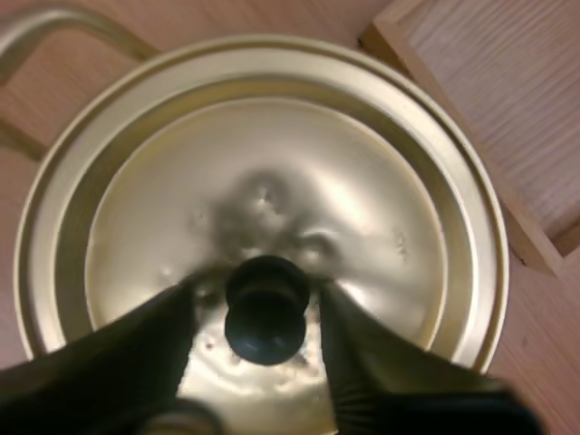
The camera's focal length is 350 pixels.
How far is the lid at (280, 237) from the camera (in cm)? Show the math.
Real size ≈ 16.6 cm
Endpoints: (53, 149), (500, 322)
Size in pixels = √((500 − 53)² + (322 − 149)²) = 479 px
Distance from the camera = focal length × real size ÷ size in pixels = 350 × 16.6 ÷ 479 = 12.1 cm
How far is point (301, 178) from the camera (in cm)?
12.1
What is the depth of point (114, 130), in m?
0.112
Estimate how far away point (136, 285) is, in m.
0.126
